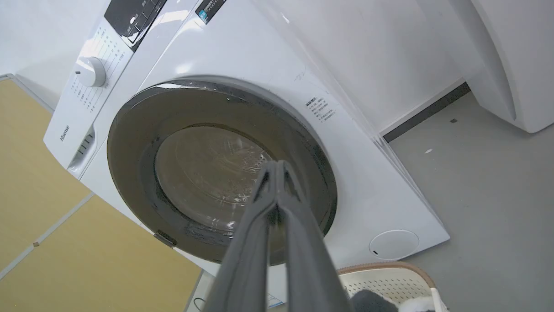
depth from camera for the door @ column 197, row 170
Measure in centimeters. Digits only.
53.7

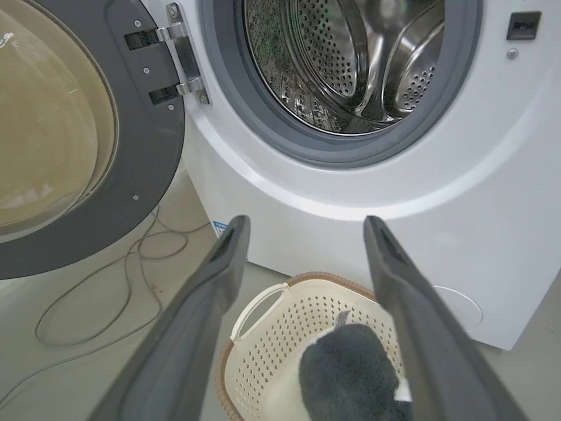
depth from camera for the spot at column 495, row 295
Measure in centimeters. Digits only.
37.2

